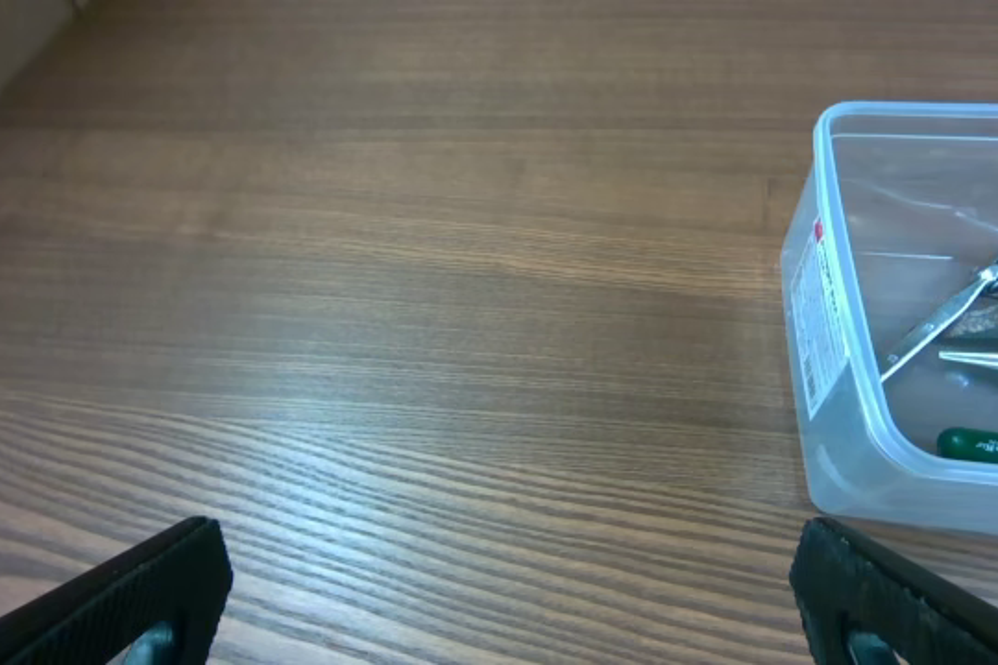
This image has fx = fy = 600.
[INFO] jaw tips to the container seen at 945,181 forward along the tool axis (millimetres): 240
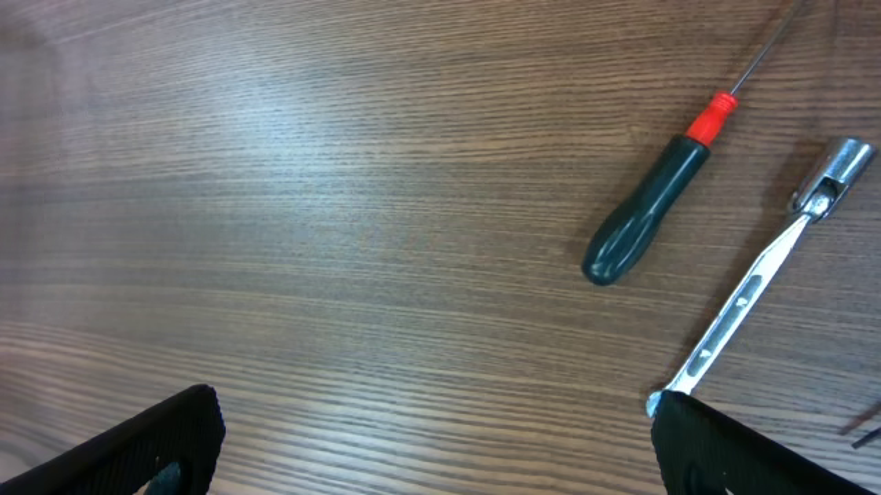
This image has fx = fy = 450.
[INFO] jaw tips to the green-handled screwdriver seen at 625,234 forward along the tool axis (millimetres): 115
